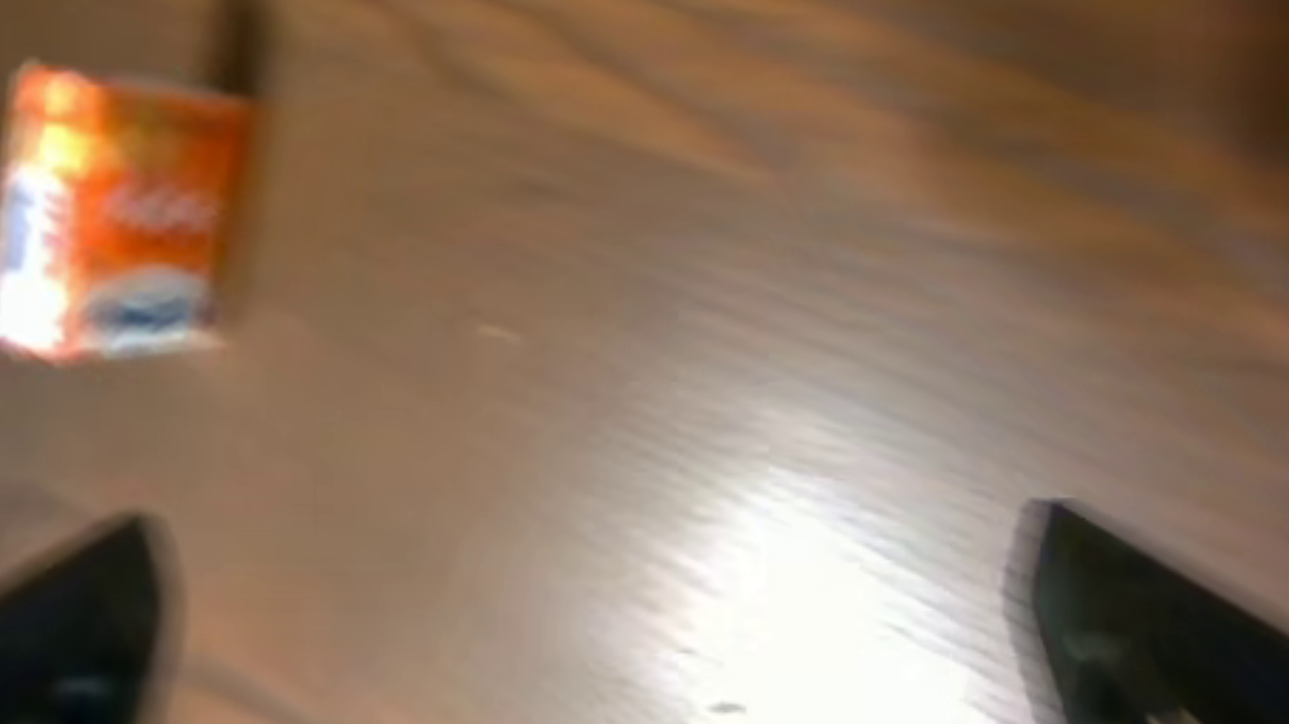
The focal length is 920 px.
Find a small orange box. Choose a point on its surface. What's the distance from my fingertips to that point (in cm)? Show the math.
Where the fingertips would meet: pixel (577, 590), depth ≈ 9.5 cm
Small orange box: pixel (120, 145), depth ≈ 23.4 cm
Forward = object depth − fingertip depth = 23.4 − 9.5 = 13.9 cm
Right of the fingertips ≈ -11.8 cm
Down from the fingertips ≈ -6.2 cm
Total distance = √(forward² + right² + down²) = √(13.9² + (-11.8)² + (-6.2)²) = 19.3 cm
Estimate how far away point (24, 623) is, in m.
0.071
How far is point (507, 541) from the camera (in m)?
0.218
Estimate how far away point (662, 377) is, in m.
0.194
